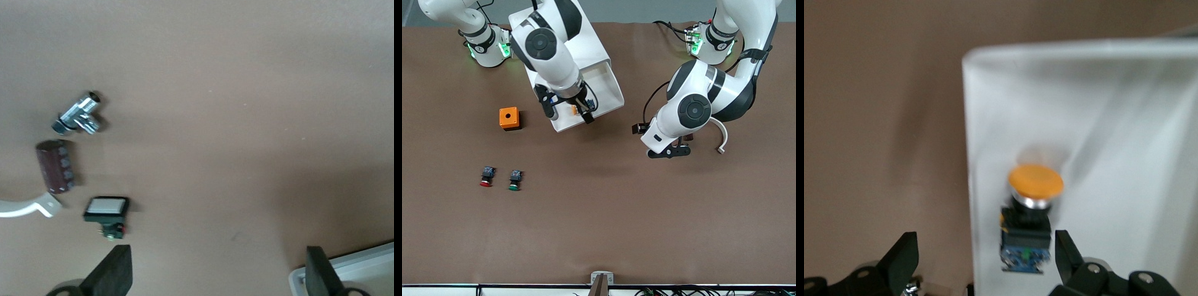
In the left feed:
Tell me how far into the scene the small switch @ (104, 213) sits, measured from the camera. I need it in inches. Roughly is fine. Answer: roughly 15 in
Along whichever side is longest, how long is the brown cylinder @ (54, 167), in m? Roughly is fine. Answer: roughly 0.06 m
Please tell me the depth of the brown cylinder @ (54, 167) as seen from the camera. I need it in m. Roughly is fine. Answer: roughly 0.34 m
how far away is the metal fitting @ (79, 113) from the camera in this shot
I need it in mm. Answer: roughly 322 mm
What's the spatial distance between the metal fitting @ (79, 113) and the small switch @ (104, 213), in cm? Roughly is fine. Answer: roughly 13 cm
